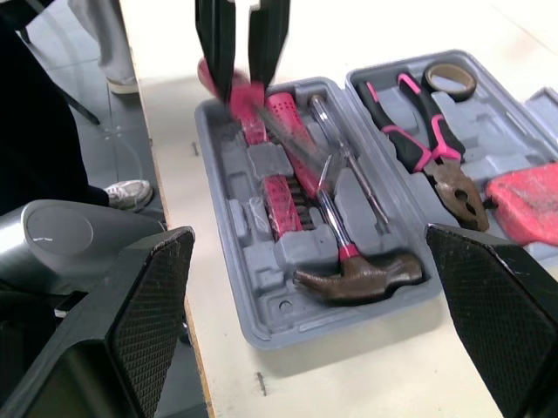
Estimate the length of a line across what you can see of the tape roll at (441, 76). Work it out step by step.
Physical size ≈ 4.4 cm
Edges: (424, 70), (474, 89)
Apparent size = √((474 − 424)² + (89 − 70)²) = 53 px
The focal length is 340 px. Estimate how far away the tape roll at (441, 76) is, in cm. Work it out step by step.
Depth = focal length × physical size ÷ apparent size = 340 × 4.4 ÷ 53 = 28.2 cm
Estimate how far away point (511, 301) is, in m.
0.07
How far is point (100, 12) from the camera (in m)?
1.06
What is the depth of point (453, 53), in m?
0.30
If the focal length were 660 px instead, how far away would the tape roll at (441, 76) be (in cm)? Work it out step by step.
Depth = focal length × physical size ÷ apparent size = 660 × 4.4 ÷ 53 = 54.8 cm
